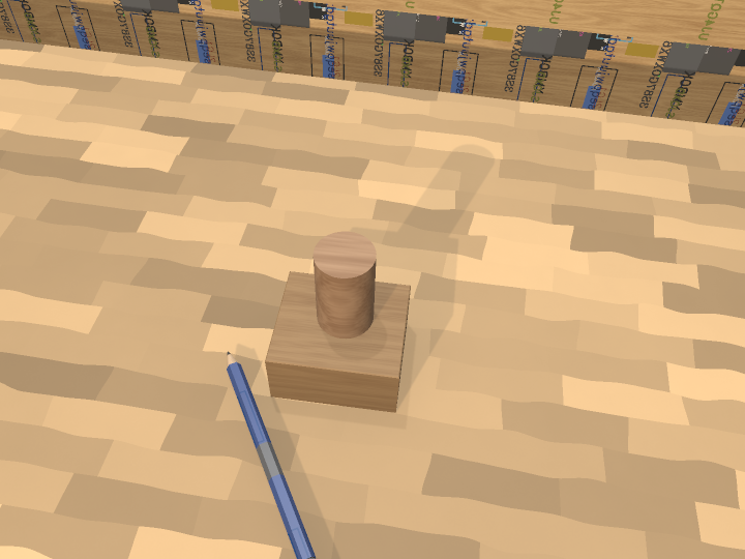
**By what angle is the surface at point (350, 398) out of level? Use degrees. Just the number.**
90

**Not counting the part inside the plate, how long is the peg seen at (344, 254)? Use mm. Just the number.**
45

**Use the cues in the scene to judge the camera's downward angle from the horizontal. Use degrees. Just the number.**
50

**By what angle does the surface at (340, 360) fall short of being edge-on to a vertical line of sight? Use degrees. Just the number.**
90

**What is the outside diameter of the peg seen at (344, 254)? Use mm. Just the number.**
28

